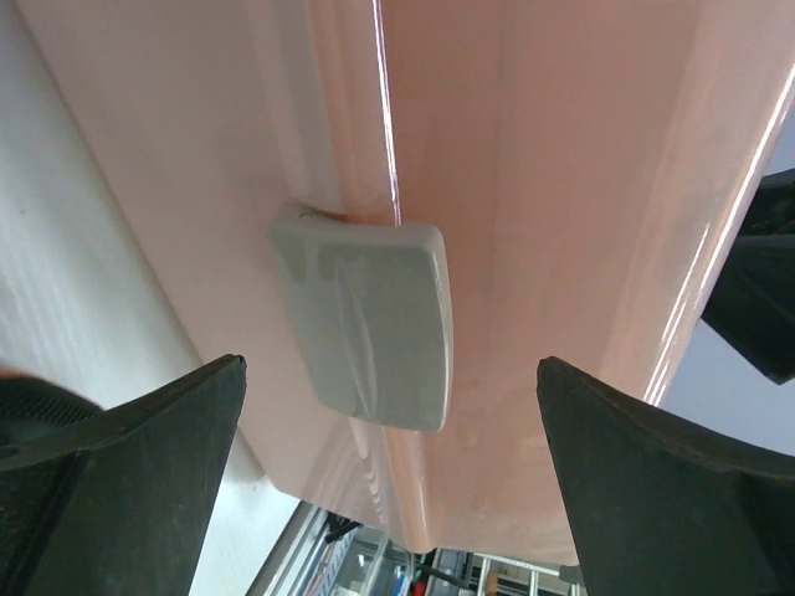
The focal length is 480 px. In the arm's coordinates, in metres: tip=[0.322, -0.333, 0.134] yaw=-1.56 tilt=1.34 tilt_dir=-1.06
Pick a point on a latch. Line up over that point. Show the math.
Latch: at (368, 317)
Spot straight below the gripper: (74, 322)
Error right in the picture ≈ 0.009 m
Error up in the picture ≈ 0.011 m
Picture right, in the arm's axes = (cos(yaw), sin(yaw)) = (cos(-1.56), sin(-1.56)) = (0.011, -1.000)
Picture up, in the arm's axes = (-sin(yaw), cos(yaw)) = (1.000, 0.011)
Move = error right × picture right + error up × picture up = 0.009 × (0.011, -1.000) + 0.011 × (1.000, 0.011) = (0.011, -0.009) m
Goal = tip + move = (0.322, -0.333) + (0.011, -0.009) = (0.333, -0.342) m
Distance to move = √(0.011² + (-0.009)²) = 0.014 m
Lined up to begin with (within 0.02 m)? 0.014 < 0.02, so yes
